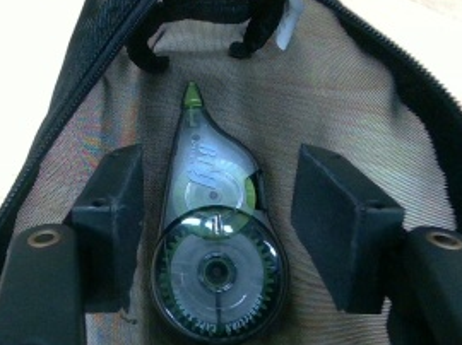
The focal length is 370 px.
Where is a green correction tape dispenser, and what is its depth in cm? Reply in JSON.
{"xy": [219, 277], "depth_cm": 10.9}
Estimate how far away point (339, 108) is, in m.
0.16
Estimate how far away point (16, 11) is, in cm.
19.1
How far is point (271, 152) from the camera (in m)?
0.16
